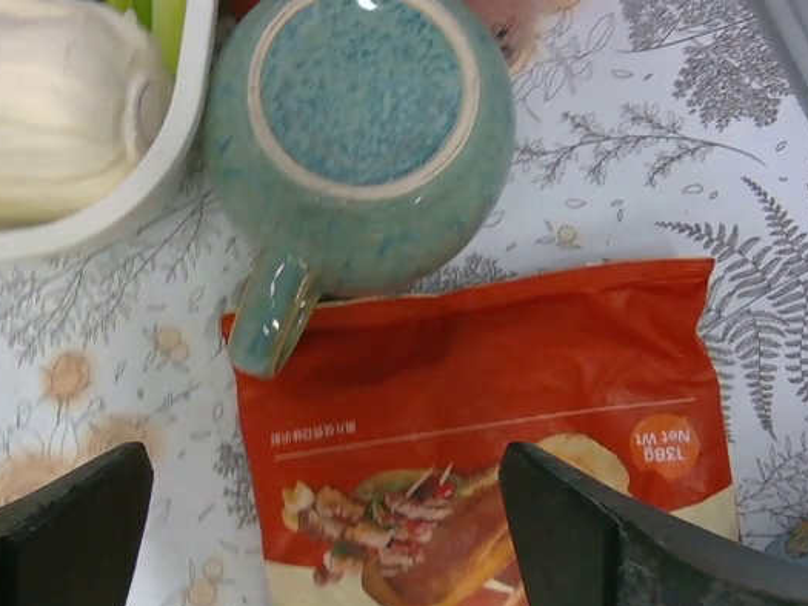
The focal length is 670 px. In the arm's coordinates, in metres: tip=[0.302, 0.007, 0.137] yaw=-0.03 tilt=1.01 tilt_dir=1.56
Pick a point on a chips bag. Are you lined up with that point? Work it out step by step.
Chips bag: at (554, 360)
Where the gripper would land if lowered vertically: (337, 460)
Offset right in the picture ≈ 0.084 m
Offset up in the picture ≈ 0.039 m
Picture right, in the arm's axes = (cos(yaw), sin(yaw)) = (cos(-0.03), sin(-0.03)) = (1.000, -0.030)
Picture up, in the arm's axes = (-sin(yaw), cos(yaw)) = (0.030, 1.000)
Move = offset right × picture right + offset up × picture up = 0.084 × (1.000, -0.030) + 0.039 × (0.030, 1.000) = (0.085, 0.036) m
Target = tip + move = (0.302, 0.007) + (0.085, 0.036) = (0.387, 0.043) m
Length of the move = √(0.085² + 0.036²) = 0.092 m
Lined up (within 0.02 m)? 0.092 ≥ 0.02, so no
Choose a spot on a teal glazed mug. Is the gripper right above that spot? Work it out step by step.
Teal glazed mug: at (360, 126)
Where the gripper would land if lowered vertically: (337, 460)
Offset right in the picture ≈ 0.009 m
Offset up in the picture ≈ 0.101 m
Picture right, in the arm's axes = (cos(yaw), sin(yaw)) = (cos(-0.03), sin(-0.03)) = (1.000, -0.030)
Picture up, in the arm's axes = (-sin(yaw), cos(yaw)) = (0.030, 1.000)
Move = offset right × picture right + offset up × picture up = 0.009 × (1.000, -0.030) + 0.101 × (0.030, 1.000) = (0.012, 0.101) m
Target = tip + move = (0.302, 0.007) + (0.012, 0.101) = (0.314, 0.108) m
Length of the move = √(0.012² + 0.101²) = 0.102 m
Lined up (within 0.02 m)? 0.102 ≥ 0.02, so no
